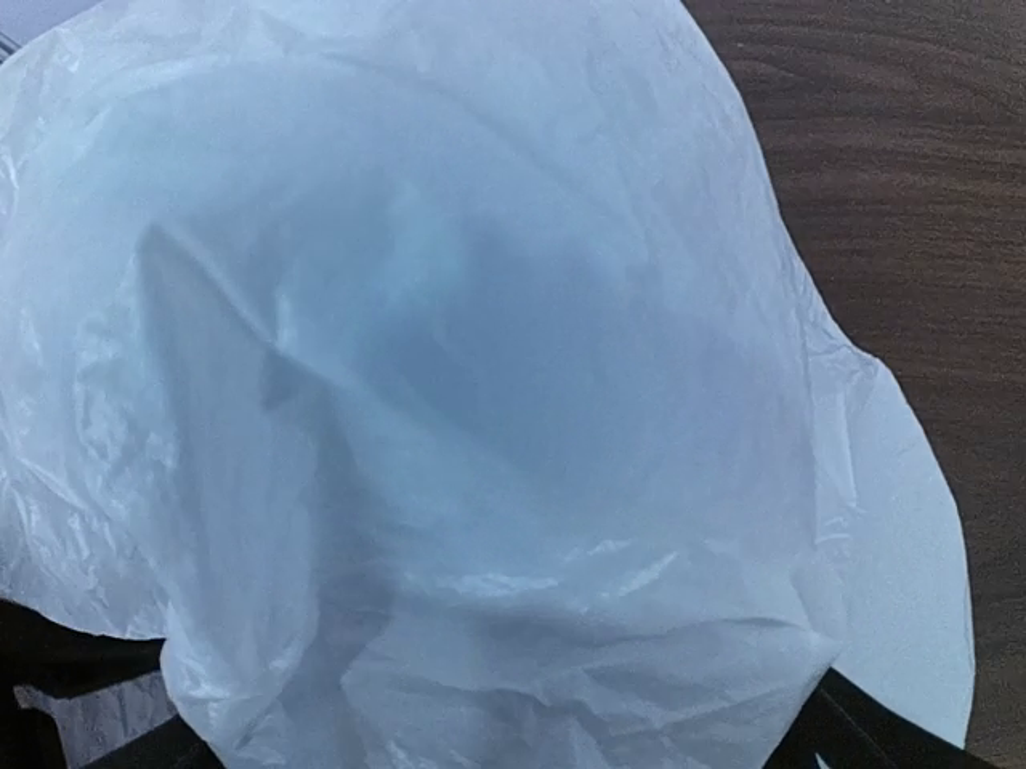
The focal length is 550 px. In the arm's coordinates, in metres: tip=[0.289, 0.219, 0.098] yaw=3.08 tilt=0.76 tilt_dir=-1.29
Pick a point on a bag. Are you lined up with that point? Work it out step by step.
Bag: at (481, 321)
Spot straight below the gripper: (582, 633)
Error right in the image ≈ -0.028 m
Error up in the image ≈ 0.092 m
Image right, in the arm's axes = (cos(yaw), sin(yaw)) = (cos(3.08), sin(3.08)) = (-0.998, 0.062)
Image up, in the arm's axes = (-sin(yaw), cos(yaw)) = (-0.062, -0.998)
Move = error right × image right + error up × image up = -0.028 × (-0.998, 0.062) + 0.092 × (-0.062, -0.998) = (0.022, -0.094) m
New position = tip + move = (0.289, 0.219) + (0.022, -0.094) = (0.311, 0.125) m
Distance to move = √(0.022² + (-0.094)²) = 0.097 m
Lined up (within 0.02 m)? 0.097 ≥ 0.02, so no
